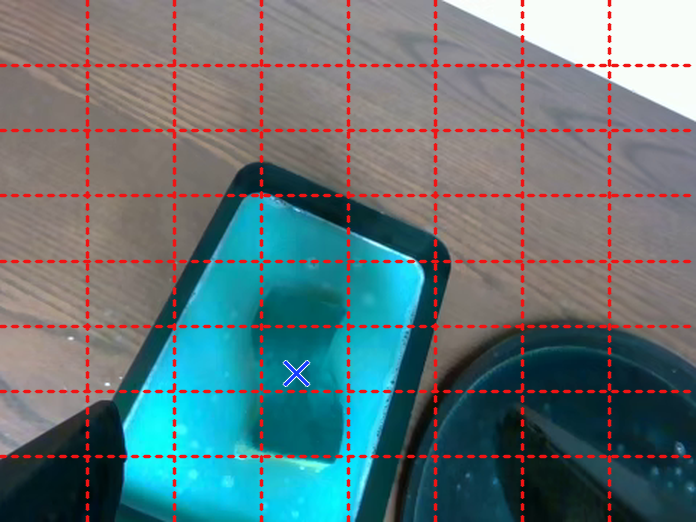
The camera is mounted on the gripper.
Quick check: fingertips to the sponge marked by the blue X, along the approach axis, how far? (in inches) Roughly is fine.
roughly 8in
